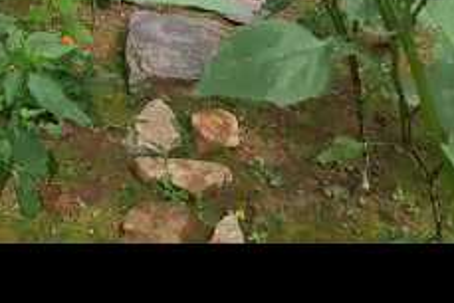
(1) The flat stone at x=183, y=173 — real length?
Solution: ~0.17m
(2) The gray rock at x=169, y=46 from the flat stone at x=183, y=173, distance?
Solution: ~0.34m
